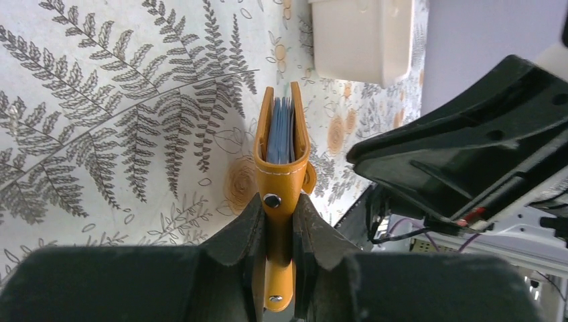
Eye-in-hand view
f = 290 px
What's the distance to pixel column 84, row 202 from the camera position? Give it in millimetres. 116 millimetres
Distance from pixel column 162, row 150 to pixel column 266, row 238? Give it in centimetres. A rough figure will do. 7 centimetres
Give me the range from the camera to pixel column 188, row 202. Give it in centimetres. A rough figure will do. 16 centimetres
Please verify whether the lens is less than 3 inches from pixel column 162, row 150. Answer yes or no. No
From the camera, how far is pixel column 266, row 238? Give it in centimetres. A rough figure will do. 12 centimetres
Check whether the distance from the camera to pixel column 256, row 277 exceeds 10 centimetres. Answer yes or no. No
